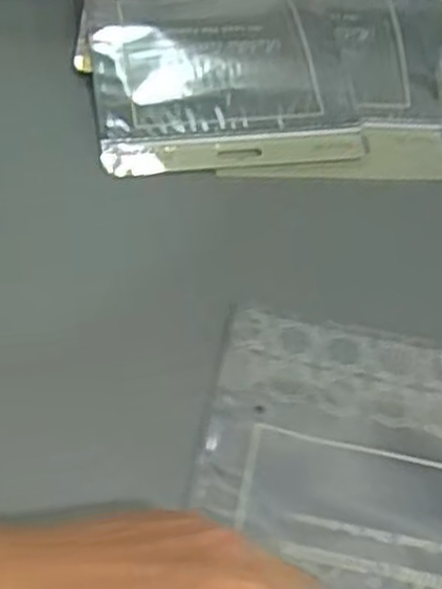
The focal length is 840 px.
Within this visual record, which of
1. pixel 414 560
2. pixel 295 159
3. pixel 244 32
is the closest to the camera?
pixel 414 560

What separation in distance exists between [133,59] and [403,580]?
0.398 m

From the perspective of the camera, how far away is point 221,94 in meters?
0.584

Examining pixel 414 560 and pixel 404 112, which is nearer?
pixel 414 560

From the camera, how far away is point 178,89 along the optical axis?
61.3 centimetres

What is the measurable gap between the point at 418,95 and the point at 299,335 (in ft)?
0.783

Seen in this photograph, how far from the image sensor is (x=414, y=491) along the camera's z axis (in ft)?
1.301

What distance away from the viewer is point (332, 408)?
16.64 inches

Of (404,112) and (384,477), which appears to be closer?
(384,477)

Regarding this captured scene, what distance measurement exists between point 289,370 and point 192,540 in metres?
0.170

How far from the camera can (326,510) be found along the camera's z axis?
1.262 feet

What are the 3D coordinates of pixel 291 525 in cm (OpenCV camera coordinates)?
(3.2, 10.5, 37.8)

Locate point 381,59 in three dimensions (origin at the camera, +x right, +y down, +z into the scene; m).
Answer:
(0.117, -0.171, 0.612)

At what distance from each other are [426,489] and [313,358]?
3.51 inches

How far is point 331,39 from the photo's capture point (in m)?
0.620

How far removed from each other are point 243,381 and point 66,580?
7.33 inches

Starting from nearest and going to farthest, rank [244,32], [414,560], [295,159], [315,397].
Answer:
[414,560], [315,397], [295,159], [244,32]

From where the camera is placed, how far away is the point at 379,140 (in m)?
0.579

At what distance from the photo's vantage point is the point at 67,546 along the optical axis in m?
0.274

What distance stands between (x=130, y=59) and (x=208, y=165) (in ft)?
0.366

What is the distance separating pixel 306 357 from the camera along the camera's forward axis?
444 mm

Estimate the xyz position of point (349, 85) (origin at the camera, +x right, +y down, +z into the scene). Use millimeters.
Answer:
(91, -149, 599)

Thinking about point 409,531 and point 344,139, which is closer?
point 409,531
